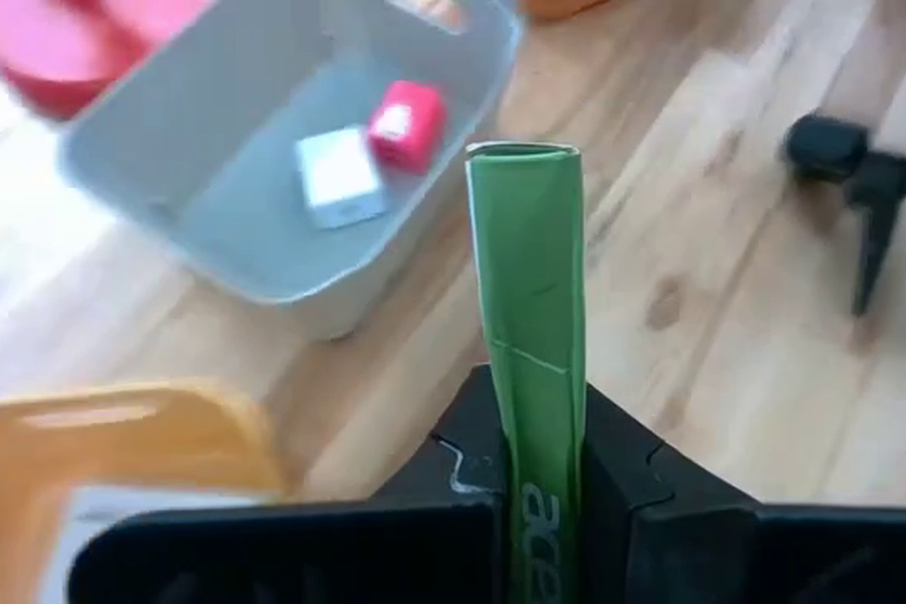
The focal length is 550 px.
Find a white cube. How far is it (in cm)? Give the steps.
Position in the image: (336, 165)
Opposite edges: (329, 134), (352, 221)
Size in the image = √((352 − 329)² + (221 − 134)²) = 90 px
Actual size ≈ 5.0 cm
Depth = focal length × actual size / size in the image = 550 × 5.0 / 90 = 30.6 cm
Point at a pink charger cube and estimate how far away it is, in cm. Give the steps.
Position in the image: (411, 114)
Opposite edges: (394, 165), (421, 83)
Size in the image = √((421 − 394)² + (165 − 83)²) = 86 px
Actual size ≈ 4.9 cm
Depth = focal length × actual size / size in the image = 550 × 4.9 / 86 = 31.3 cm
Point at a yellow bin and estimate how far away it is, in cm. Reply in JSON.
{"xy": [131, 437], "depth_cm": 22.9}
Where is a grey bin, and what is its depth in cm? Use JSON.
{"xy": [274, 74], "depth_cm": 32.2}
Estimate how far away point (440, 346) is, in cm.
29.5
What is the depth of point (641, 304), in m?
0.314
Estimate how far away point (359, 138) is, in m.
0.303
